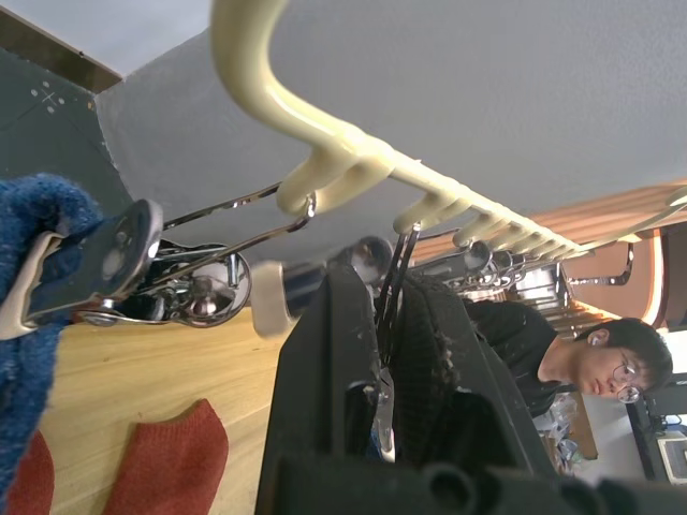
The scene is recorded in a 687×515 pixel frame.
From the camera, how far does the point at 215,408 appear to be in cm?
36.5

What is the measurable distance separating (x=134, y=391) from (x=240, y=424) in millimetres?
113

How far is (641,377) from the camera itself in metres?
0.935

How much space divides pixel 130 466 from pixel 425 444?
0.951 ft

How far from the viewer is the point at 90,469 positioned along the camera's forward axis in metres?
0.268

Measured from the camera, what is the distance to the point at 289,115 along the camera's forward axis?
0.252ft

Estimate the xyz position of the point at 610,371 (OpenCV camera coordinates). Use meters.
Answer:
(0.609, 0.264, 0.963)

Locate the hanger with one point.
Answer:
(322,150)

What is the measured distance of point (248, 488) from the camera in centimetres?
36.8

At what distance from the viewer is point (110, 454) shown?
0.279 metres

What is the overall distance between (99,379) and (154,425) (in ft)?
0.167

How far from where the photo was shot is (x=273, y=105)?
0.252 ft

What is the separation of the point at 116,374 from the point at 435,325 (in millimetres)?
302

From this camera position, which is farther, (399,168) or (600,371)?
(600,371)

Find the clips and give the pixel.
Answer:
(203, 274)

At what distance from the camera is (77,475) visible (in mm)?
261

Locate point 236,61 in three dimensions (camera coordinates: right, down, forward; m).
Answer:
(-0.017, -0.031, 0.067)

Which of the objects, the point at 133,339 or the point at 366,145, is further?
the point at 133,339

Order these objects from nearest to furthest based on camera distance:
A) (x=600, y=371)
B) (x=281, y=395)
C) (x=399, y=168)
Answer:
(x=281, y=395)
(x=399, y=168)
(x=600, y=371)
